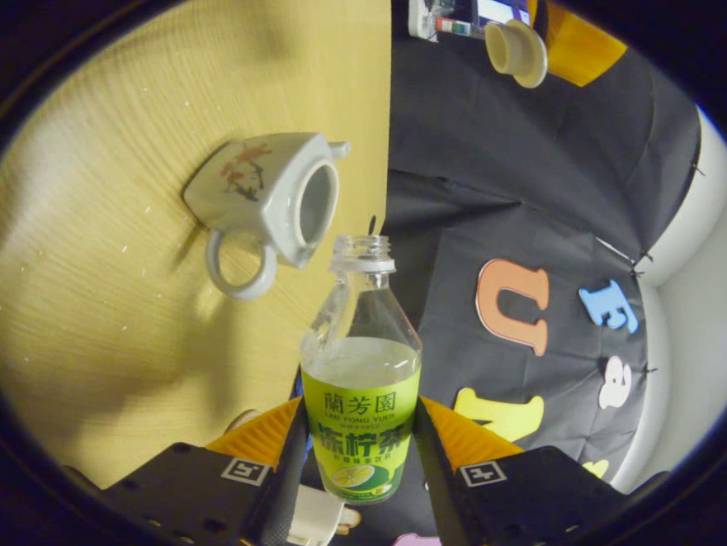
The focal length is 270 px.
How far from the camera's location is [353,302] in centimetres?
10.6

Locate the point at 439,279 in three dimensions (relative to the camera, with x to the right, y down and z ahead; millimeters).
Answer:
(221, 20, 747)

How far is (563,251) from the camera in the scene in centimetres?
86.2

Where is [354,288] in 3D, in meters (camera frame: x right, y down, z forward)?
(-0.004, 0.007, 0.108)

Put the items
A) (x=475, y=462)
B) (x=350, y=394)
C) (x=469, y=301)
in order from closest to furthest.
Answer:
(x=475, y=462), (x=350, y=394), (x=469, y=301)

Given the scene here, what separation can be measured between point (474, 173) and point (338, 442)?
99.8 centimetres

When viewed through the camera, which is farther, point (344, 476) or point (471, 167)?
point (471, 167)

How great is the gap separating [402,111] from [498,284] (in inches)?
31.01

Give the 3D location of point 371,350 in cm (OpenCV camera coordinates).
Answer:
(0.3, 3.4, 10.0)

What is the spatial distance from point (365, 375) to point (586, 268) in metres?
1.24

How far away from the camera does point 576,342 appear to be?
686 millimetres

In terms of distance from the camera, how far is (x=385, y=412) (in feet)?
0.31

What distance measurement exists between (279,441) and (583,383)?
39.85 inches

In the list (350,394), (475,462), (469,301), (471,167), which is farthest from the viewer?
(471,167)

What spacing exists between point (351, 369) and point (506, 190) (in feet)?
3.38

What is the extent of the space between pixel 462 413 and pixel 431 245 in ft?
1.85

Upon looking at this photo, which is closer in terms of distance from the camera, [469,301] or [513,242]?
[469,301]

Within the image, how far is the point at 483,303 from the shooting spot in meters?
0.72

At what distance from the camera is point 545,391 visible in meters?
0.59

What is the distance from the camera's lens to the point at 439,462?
0.07 metres

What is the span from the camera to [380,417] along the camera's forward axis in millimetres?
95

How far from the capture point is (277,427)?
91 mm

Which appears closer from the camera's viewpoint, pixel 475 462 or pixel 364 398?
pixel 475 462
